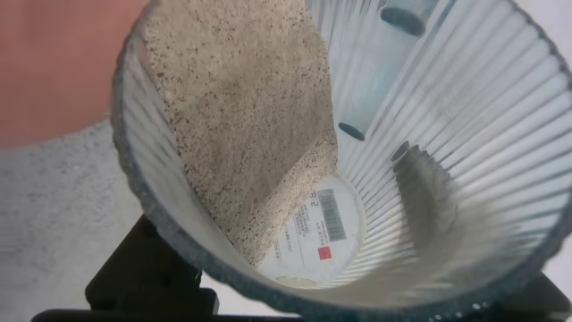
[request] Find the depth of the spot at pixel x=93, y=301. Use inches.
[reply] ~2.5 in.
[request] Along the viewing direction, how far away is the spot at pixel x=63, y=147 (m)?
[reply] ~0.176 m.
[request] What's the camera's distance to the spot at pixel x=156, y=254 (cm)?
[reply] ~7.5 cm.
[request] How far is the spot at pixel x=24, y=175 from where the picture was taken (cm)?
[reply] ~16.4 cm.
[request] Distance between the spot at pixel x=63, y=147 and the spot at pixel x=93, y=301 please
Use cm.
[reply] ~15.1 cm.
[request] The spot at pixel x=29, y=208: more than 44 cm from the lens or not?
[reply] No.
